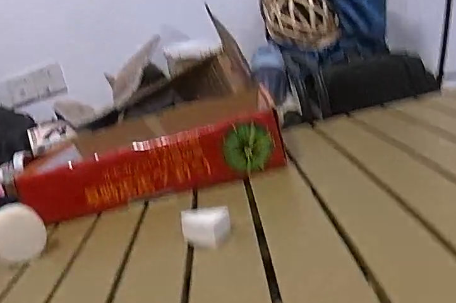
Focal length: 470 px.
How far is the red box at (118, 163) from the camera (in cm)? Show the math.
Real size ≈ 33.2 cm
Endpoints: (15, 188), (278, 125)
Size in pixels = √((278 − 15)² + (188 − 125)²) = 270 px
Distance from the camera = focal length × real size / size in pixels = 470 × 33.2 / 270 = 57.8 cm
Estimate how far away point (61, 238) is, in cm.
53.7
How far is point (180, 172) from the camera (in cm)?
54.5
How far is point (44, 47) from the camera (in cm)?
129.4
